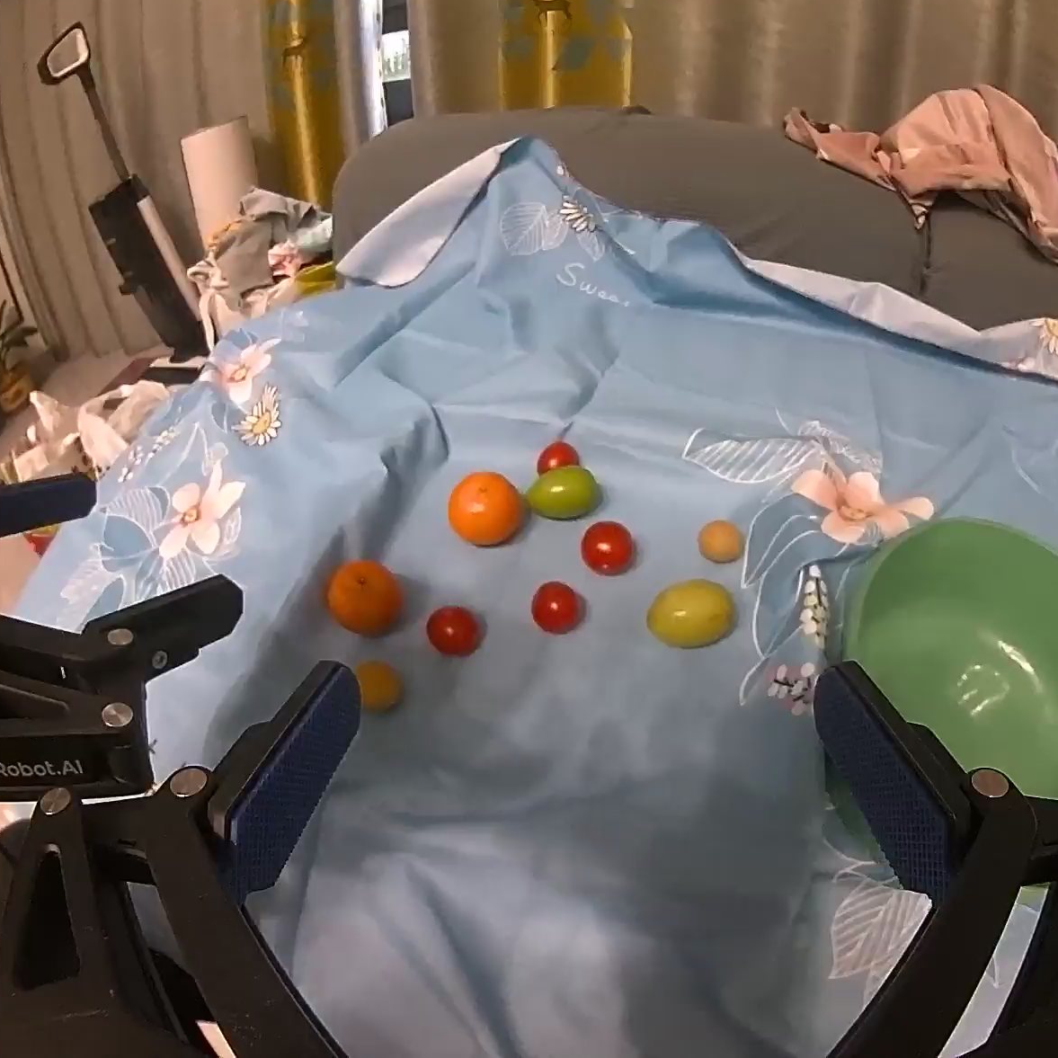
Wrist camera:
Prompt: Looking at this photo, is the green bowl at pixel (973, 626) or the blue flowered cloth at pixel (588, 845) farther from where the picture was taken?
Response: green bowl

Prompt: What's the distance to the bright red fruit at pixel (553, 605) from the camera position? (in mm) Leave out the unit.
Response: 291

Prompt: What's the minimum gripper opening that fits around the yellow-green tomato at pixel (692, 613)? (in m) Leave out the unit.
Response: 0.046

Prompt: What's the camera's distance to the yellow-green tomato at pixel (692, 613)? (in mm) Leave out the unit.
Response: 278

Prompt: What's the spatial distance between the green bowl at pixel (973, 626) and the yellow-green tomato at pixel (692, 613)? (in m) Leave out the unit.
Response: 0.180

